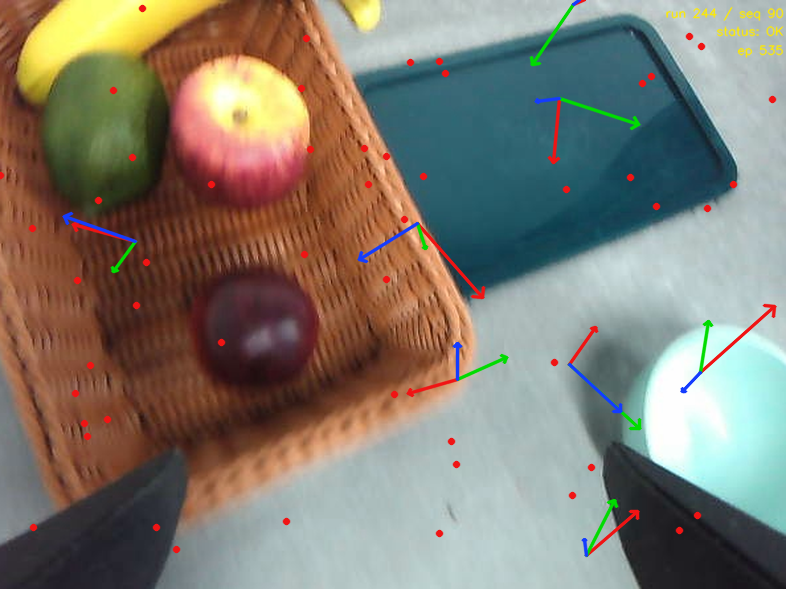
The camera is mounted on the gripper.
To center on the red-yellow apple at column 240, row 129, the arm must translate left.
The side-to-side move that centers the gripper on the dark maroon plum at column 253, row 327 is 65 millimetres left.
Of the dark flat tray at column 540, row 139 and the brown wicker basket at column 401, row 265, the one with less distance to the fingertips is the brown wicker basket.
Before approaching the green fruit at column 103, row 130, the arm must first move 140 millimetres left and 54 millimetres up.
